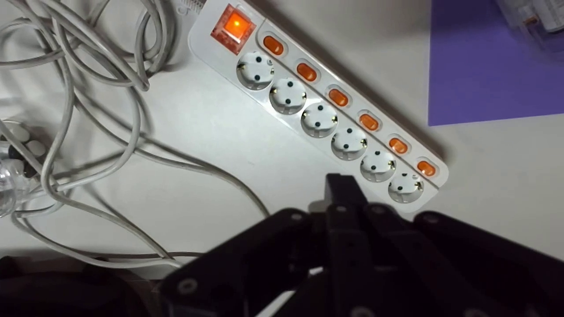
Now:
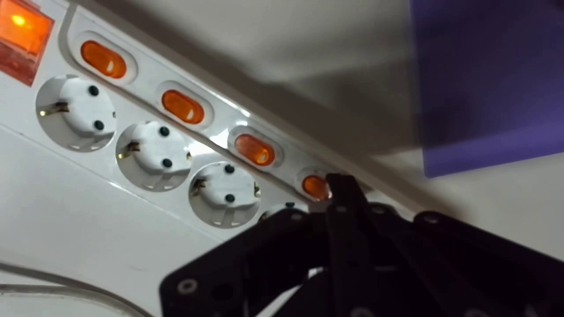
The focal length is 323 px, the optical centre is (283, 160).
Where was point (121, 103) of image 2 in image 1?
[278, 67]
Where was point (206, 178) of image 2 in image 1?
[307, 111]
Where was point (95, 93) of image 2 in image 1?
[259, 60]
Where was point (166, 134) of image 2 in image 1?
[291, 85]
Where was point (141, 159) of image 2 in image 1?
[275, 97]
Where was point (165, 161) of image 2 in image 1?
[287, 100]
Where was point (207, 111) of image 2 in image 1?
[318, 75]
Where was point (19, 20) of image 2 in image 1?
[237, 23]
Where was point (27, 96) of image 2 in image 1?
[234, 60]
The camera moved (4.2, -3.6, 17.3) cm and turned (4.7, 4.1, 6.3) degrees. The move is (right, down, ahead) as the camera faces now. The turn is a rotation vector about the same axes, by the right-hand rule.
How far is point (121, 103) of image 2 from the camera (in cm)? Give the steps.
In image 1: (278, 67)
Lens distortion: small
Corrected for the turn = (278, 67) rotated by (-4.7, -4.1, -6.3) degrees = (247, 97)
Shift in x = 247 - 121 = 126 px
Pixels from centre = 247 - 283 = -36 px
Depth = (focal length · move right - pixels from centre · move ahead) / shift = (323 · 4.2 - (-36) · 17.3) / 126 = (1356.6 - (-622.8)) / 126 = 1979.4 / 126 = 15.7 cm
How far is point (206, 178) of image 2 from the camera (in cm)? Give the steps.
In image 1: (307, 111)
Lens distortion: small
Corrected for the turn = (307, 111) rotated by (-4.7, -4.1, -6.3) degrees = (280, 137)
Shift in x = 280 - 206 = 74 px
Pixels from centre = 280 - 283 = -3 px
Depth = (focal length · move right - pixels from centre · move ahead) / shift = (323 · 4.2 - (-3) · 17.3) / 74 = (1356.6 - (-51.9)) / 74 = 1408.5 / 74 = 19.0 cm
